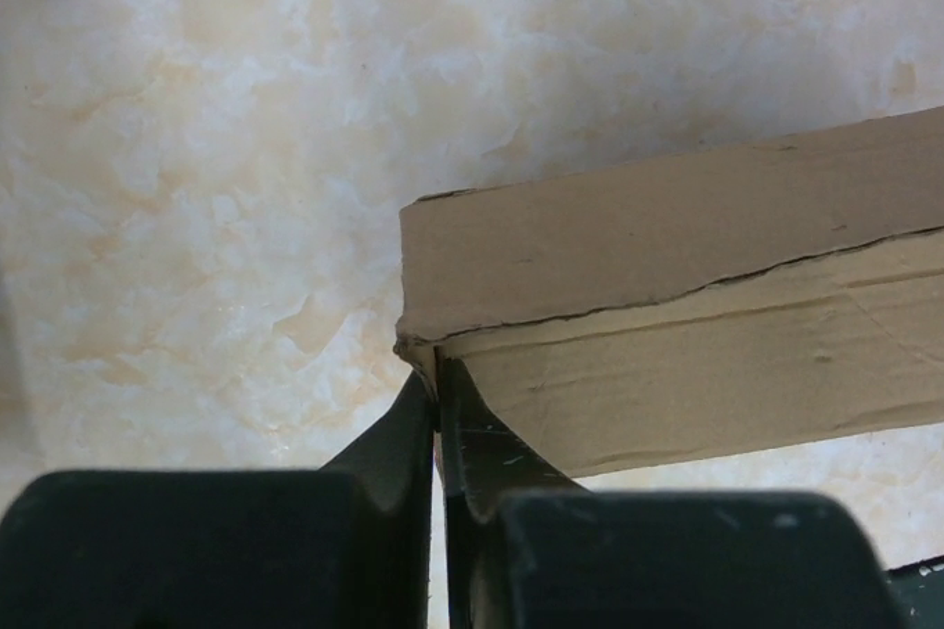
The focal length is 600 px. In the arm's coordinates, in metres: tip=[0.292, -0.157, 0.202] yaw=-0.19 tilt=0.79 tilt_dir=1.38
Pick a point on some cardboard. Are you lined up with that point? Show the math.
Cardboard: at (731, 299)
Going straight down, the gripper lands at: (441, 305)
Error right in the picture ≈ 0.073 m
Error up in the picture ≈ 0.018 m
Picture right, in the arm's axes = (cos(yaw), sin(yaw)) = (cos(-0.19), sin(-0.19)) = (0.982, -0.189)
Picture up, in the arm's axes = (-sin(yaw), cos(yaw)) = (0.189, 0.982)
Move = error right × picture right + error up × picture up = 0.073 × (0.982, -0.189) + 0.018 × (0.189, 0.982) = (0.075, 0.004) m
Goal = tip + move = (0.292, -0.157) + (0.075, 0.004) = (0.367, -0.153) m
Length of the move = √(0.075² + 0.004²) = 0.075 m
Lined up (within 0.02 m)? 0.075 ≥ 0.02, so no
